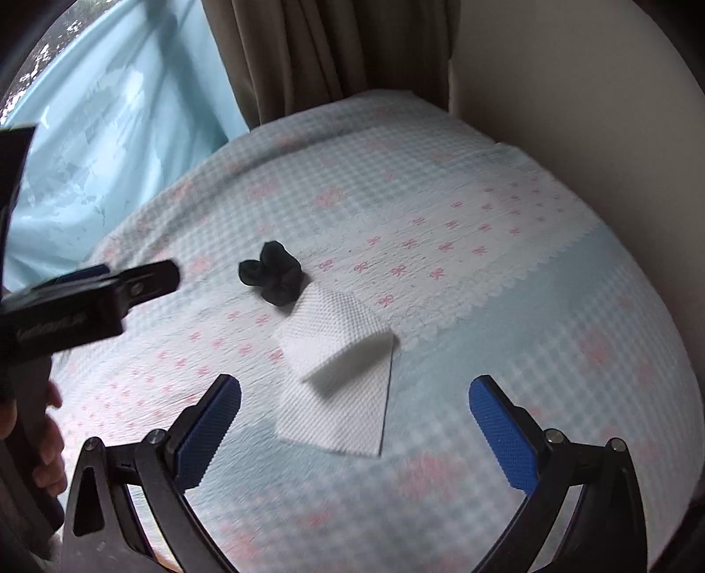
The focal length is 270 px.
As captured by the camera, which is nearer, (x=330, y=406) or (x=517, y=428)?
(x=517, y=428)

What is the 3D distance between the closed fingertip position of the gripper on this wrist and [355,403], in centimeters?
11.0

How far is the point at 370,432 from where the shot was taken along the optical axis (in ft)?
0.695

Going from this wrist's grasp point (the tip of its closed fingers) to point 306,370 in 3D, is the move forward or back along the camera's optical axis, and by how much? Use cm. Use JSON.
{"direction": "forward", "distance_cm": 9.0}

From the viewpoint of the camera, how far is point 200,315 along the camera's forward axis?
29.8 centimetres

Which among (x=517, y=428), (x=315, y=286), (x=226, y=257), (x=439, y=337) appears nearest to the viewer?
(x=517, y=428)

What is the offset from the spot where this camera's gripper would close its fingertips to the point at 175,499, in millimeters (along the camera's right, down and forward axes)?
(-46, 13, -87)

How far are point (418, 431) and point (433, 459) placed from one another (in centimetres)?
2.9

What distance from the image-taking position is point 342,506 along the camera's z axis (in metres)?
0.183

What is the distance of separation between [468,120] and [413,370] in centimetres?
68.7

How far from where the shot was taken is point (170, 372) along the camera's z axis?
26.7cm

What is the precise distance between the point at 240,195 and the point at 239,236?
9.2 centimetres

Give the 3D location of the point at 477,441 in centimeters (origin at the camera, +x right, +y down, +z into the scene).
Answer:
(10.6, 12.0, 19.1)

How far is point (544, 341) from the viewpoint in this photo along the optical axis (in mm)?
217

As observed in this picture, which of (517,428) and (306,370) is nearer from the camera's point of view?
(517,428)

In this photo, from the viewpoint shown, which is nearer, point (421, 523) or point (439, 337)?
point (421, 523)

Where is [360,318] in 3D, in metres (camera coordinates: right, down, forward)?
(0.007, 0.015, 0.244)

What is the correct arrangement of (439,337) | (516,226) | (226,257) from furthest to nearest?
(226,257)
(516,226)
(439,337)

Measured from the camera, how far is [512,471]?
0.067 m

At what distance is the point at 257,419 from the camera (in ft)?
0.759

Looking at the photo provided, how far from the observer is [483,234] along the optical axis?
0.286 m

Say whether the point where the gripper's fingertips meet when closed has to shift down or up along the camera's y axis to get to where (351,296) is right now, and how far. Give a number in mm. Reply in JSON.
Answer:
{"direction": "up", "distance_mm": 41}

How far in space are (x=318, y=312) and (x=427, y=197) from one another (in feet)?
0.687

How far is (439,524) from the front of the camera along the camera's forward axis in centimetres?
16.0

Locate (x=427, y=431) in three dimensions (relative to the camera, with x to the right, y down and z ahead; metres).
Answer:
(0.063, 0.111, 0.204)

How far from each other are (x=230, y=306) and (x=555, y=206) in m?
0.464

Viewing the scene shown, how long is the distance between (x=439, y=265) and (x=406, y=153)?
8.79 inches
